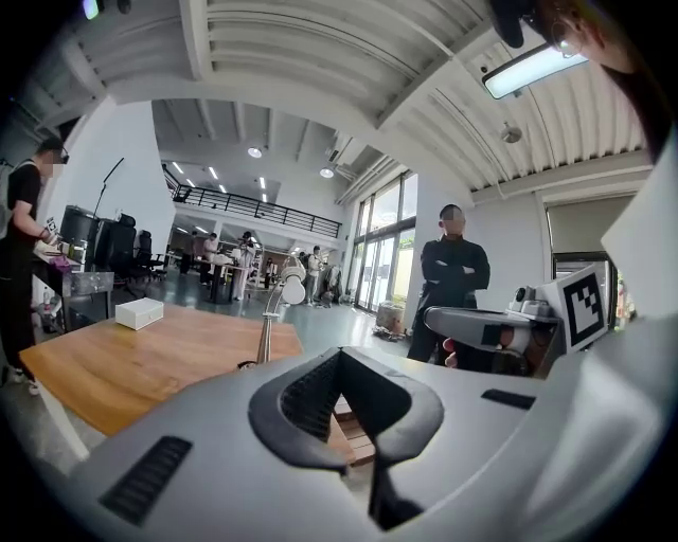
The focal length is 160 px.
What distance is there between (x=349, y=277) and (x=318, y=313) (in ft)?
9.800

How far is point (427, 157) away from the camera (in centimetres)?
170.7

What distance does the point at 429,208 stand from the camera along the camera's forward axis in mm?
3133

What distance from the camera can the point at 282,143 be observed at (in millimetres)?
5495

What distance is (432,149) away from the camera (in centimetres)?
162.5

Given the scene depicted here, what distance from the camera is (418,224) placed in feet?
11.088

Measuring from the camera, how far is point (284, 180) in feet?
21.573

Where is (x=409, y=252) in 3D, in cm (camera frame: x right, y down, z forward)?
(191.1, -49.7, 418.7)

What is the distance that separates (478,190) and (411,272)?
2.079m

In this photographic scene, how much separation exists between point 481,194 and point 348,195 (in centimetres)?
579.4

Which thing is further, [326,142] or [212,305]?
[326,142]

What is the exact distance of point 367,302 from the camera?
537.6 cm

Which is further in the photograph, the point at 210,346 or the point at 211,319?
the point at 211,319

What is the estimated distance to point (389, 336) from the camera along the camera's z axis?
280.3 centimetres

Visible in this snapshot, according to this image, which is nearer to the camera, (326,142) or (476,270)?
(476,270)

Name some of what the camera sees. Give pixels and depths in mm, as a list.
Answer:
- lamp (293,289): 357 mm

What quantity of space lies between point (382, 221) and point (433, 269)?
473.5 centimetres

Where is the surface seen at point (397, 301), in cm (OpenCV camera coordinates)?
(160.1, 85.2, 424.8)
